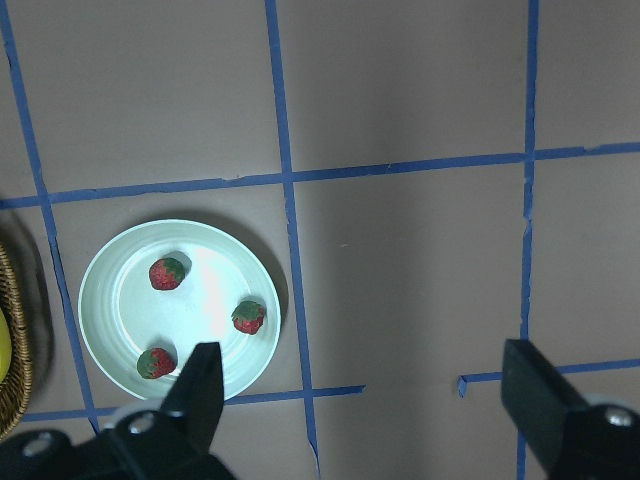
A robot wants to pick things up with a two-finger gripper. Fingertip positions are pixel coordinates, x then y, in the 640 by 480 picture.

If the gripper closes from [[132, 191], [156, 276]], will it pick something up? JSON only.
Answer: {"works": false, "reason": "finger_hits_object"}

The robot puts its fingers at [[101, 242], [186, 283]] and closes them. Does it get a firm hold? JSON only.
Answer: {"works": true}

